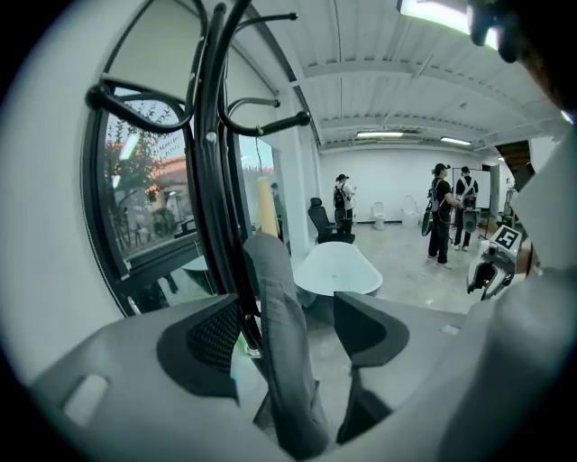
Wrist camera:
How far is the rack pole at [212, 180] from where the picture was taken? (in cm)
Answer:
13.3
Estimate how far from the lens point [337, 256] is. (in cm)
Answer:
169.1
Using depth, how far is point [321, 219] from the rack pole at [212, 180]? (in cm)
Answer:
222.9
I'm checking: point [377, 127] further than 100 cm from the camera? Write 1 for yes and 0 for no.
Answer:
1
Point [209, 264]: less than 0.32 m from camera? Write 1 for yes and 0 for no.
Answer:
1
